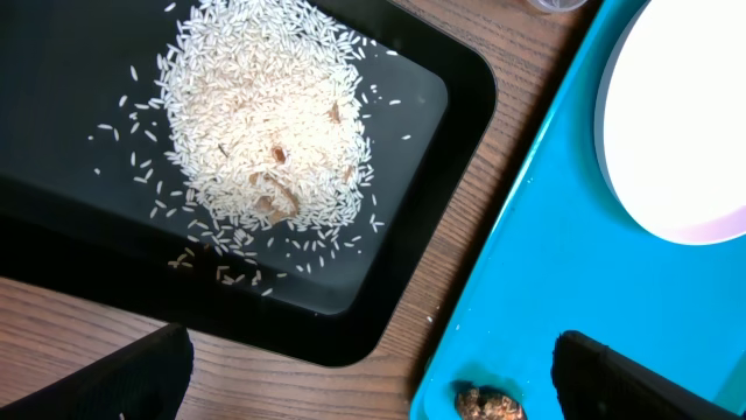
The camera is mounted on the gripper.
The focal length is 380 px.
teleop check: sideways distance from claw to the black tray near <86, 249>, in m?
Left 0.158 m
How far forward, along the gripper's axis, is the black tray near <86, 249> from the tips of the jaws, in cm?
10.5 cm
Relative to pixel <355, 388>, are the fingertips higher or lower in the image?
Higher
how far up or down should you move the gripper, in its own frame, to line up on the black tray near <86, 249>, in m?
Down 0.038 m
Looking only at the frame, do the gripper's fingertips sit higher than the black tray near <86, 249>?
No
